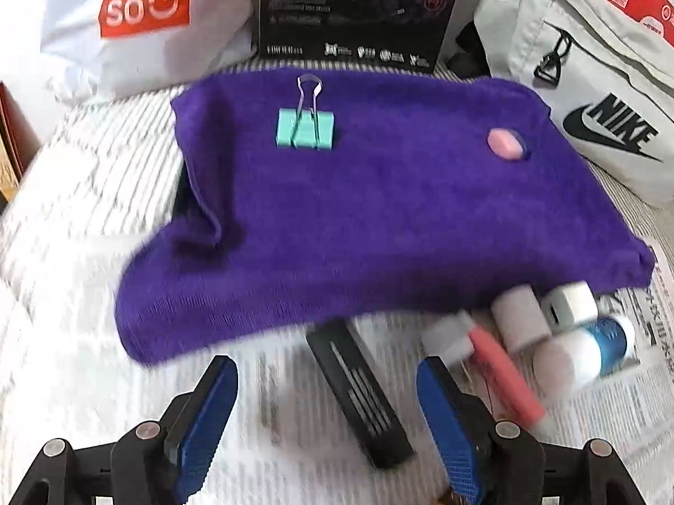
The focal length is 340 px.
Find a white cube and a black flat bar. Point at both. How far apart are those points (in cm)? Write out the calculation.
White cube: pixel (573, 305), depth: about 17.2 cm
Black flat bar: pixel (360, 393), depth: about 15.2 cm
Gap across the image: about 14.1 cm
Depth gap = 17.2 - 15.2 = 2.0 cm
Total distance = sqrt(gap across the image^2 + depth gap^2) = sqrt(14.1^2 + 2.0^2) = 14.2 cm
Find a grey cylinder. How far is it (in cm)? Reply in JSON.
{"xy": [518, 318], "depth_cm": 16.6}
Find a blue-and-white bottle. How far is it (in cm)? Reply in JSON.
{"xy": [583, 344], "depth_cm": 14.7}
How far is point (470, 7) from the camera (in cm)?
32.8
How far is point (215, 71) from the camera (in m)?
0.311
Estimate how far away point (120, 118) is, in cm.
26.7
